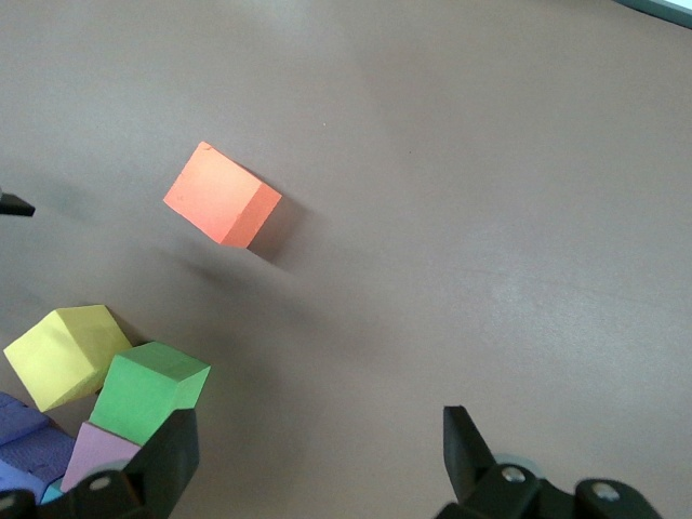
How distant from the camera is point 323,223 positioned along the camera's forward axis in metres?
0.375

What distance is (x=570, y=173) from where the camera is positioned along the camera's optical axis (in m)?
0.348

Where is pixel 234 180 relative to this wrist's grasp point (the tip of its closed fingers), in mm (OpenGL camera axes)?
(-78, 123, -160)

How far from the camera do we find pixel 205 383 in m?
0.387

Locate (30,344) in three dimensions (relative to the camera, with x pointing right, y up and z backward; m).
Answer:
(-0.266, -0.069, -0.346)

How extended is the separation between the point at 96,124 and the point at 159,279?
0.167m

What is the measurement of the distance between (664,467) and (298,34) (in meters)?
0.482

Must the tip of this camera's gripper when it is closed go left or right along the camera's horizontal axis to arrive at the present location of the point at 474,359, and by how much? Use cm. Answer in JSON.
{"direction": "right", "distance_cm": 11.7}

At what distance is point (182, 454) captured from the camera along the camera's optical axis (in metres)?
0.135

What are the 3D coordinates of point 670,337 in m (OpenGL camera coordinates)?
(0.260, -0.062, -0.335)

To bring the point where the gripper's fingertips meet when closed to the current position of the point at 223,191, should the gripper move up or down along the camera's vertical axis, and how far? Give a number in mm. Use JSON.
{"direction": "up", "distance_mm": 114}

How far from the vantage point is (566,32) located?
13.84 inches

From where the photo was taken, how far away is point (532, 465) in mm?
346

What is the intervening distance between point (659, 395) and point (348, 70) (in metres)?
0.378

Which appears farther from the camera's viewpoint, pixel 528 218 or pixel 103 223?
pixel 103 223

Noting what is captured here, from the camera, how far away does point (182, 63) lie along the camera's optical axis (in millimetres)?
399

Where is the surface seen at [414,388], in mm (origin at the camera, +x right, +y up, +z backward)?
(57, -110, -361)

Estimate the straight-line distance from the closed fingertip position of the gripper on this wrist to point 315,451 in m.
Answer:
0.235

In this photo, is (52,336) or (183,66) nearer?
(52,336)

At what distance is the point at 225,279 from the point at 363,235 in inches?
5.29

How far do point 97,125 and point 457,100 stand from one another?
1.134 ft

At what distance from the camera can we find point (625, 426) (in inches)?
13.28

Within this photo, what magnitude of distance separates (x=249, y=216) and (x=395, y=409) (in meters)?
0.206

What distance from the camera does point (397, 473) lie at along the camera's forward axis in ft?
1.185

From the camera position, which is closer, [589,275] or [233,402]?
[589,275]
